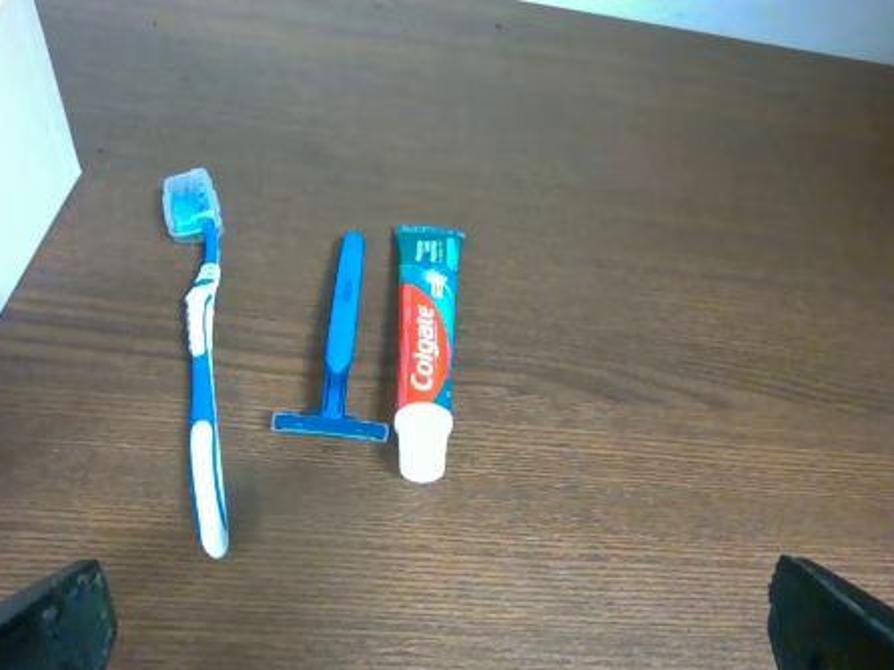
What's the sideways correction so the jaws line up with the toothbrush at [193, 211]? Left 11.0 cm.
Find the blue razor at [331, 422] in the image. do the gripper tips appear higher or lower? Lower.
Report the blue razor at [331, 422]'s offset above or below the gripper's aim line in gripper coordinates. Down 5.5 cm.
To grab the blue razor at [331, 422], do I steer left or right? Left.
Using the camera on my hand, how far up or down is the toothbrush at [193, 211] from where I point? Up 0.8 cm.
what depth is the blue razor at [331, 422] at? 25.1 cm.
